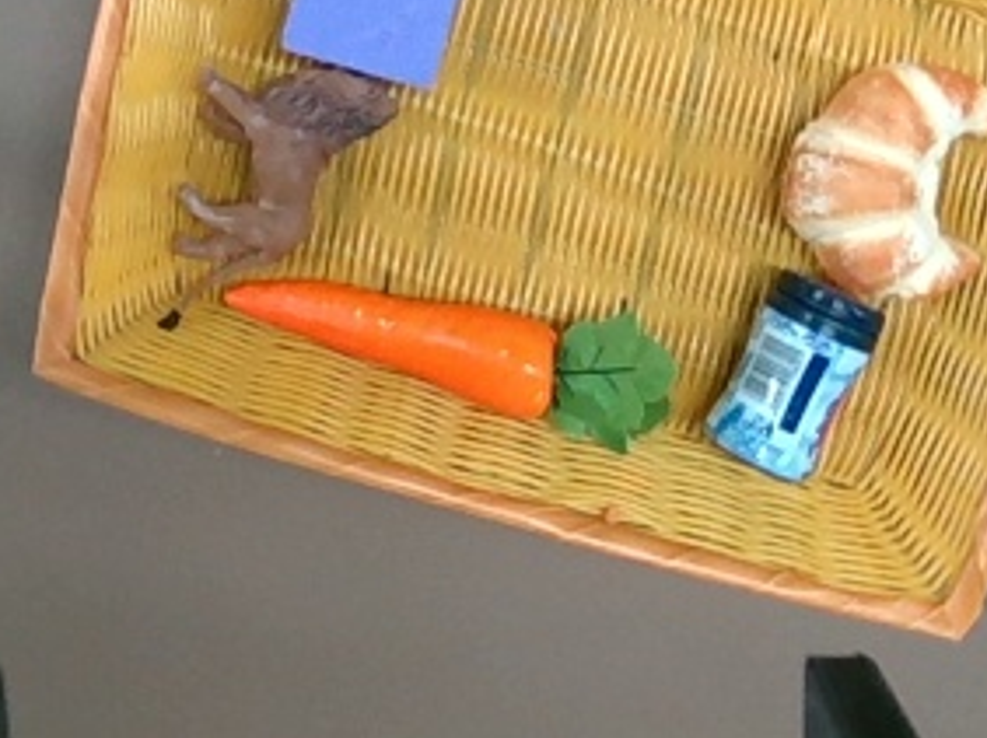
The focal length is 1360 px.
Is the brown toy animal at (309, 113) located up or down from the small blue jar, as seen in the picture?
up
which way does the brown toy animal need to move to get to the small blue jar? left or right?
right
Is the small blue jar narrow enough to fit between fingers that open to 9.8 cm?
Yes
